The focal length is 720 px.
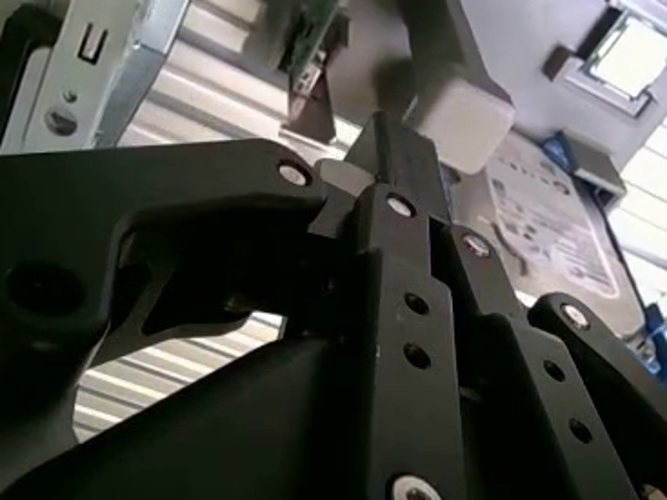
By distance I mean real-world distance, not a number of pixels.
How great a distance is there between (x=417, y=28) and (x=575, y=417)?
261mm

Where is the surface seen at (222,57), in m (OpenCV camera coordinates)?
(-0.057, -0.100, 0.367)

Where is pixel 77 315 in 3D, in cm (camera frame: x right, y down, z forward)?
(-2.5, 0.6, 7.1)

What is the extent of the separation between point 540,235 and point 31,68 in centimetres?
20.8

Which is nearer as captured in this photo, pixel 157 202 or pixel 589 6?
pixel 157 202

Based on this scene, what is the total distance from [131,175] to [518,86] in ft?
1.010

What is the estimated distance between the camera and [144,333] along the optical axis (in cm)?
10.0

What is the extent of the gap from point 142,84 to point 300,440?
28.3 centimetres

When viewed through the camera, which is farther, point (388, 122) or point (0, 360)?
point (388, 122)

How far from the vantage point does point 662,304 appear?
46.5 cm

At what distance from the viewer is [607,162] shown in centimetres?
37.6

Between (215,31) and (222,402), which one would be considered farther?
(215,31)

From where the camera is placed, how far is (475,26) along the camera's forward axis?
1.135 feet

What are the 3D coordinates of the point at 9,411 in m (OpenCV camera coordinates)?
(-0.031, 0.015, 0.071)

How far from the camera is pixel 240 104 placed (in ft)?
1.258

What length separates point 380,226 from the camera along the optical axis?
0.109m

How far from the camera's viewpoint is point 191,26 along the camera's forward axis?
35.7cm

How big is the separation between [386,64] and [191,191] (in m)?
0.281

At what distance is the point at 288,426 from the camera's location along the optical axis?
0.249ft

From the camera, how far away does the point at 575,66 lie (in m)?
0.348

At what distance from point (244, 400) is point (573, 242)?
0.868ft

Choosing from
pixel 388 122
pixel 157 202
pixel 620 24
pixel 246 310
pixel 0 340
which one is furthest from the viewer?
pixel 620 24

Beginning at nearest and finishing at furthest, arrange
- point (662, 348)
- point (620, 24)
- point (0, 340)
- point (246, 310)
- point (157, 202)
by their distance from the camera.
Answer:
point (0, 340) → point (157, 202) → point (246, 310) → point (662, 348) → point (620, 24)
